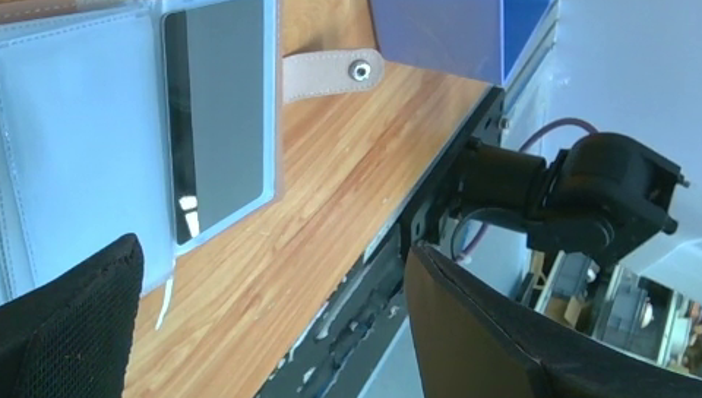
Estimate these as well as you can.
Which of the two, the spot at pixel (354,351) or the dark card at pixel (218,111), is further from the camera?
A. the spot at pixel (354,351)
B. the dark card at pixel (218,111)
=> A.
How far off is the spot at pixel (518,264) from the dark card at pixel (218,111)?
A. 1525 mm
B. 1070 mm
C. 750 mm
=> C.
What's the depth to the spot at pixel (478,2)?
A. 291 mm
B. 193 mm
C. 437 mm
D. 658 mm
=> A.
